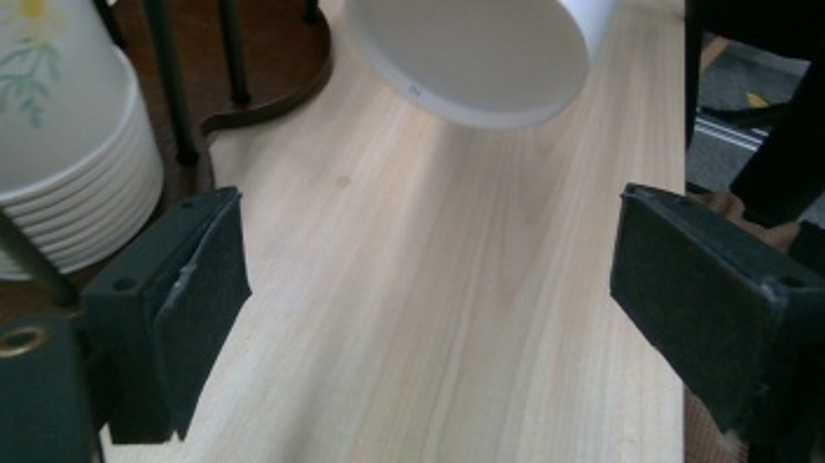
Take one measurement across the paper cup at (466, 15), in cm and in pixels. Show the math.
True size ≈ 5.5 cm
Opposite edges: (347, 15), (611, 15)
Apparent size = 611 - 347 = 264 px
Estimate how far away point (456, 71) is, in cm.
11.7
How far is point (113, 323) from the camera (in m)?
0.064
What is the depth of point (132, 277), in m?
0.067
